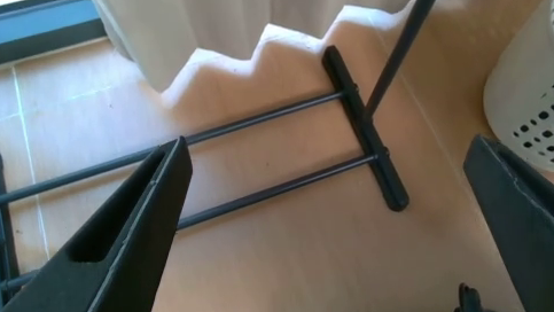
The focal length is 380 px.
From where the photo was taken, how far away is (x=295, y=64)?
910 millimetres

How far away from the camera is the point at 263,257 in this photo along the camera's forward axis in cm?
74.8

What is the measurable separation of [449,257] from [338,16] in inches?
25.00

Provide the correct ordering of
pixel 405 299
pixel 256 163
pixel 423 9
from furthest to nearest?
pixel 256 163, pixel 405 299, pixel 423 9

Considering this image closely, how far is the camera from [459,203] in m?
0.788

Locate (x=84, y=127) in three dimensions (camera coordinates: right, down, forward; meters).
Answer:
(-0.413, -0.060, 0.842)

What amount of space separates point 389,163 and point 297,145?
202 mm

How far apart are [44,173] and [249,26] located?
0.520 meters

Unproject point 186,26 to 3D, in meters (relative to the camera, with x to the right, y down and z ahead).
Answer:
(-0.183, -0.265, 0.791)

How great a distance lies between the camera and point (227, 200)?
78.9cm

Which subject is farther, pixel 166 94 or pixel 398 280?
pixel 166 94

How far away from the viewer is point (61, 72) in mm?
890

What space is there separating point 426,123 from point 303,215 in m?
0.362

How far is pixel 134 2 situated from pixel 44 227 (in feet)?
1.542

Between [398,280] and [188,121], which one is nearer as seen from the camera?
[398,280]

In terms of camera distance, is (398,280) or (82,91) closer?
(398,280)

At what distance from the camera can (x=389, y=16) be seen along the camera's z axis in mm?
964

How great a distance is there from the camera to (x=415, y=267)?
2.430ft

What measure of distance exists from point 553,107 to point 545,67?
2.98 inches

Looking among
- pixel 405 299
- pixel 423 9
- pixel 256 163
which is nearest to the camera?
pixel 423 9

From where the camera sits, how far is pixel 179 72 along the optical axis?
2.796ft

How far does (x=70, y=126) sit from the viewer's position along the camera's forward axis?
2.765ft

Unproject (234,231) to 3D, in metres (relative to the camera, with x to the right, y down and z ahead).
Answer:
(-0.083, 0.152, 0.766)
